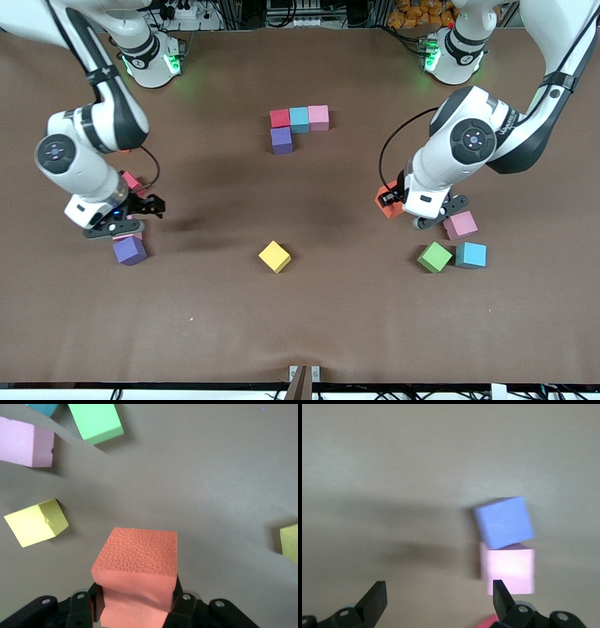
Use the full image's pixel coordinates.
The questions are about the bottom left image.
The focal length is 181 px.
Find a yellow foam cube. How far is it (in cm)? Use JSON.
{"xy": [36, 522], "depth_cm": 29.6}
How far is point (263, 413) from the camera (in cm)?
31.2
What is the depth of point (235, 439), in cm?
32.3
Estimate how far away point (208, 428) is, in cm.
31.6
